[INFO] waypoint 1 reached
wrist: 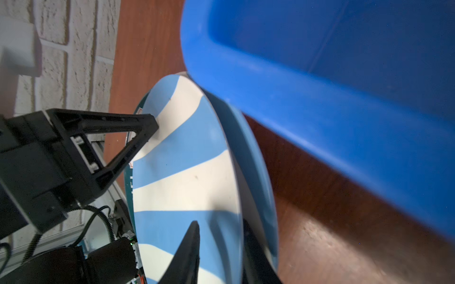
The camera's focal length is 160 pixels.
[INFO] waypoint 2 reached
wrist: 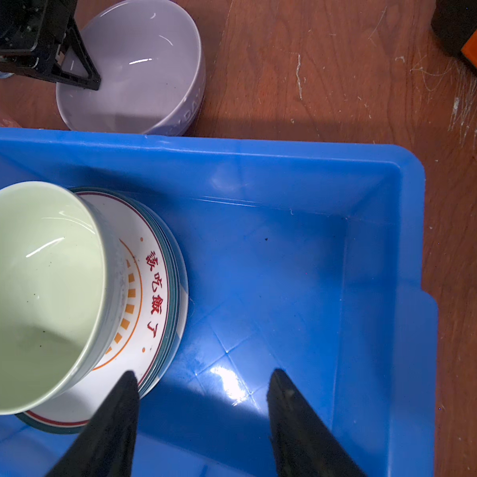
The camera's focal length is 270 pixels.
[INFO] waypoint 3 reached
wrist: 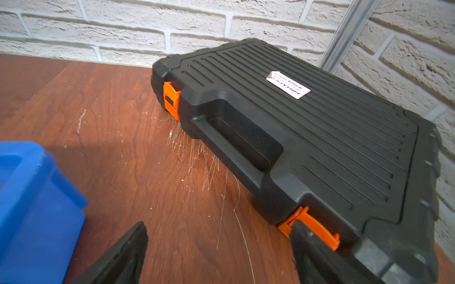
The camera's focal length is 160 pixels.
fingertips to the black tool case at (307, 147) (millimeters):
129
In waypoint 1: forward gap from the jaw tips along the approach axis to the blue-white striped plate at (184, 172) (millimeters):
40
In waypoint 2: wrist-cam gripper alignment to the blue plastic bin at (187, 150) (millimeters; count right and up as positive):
(-8, +51)
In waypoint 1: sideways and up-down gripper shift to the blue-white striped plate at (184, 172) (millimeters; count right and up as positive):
(-25, +8)
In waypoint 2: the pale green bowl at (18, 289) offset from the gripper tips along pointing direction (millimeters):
141
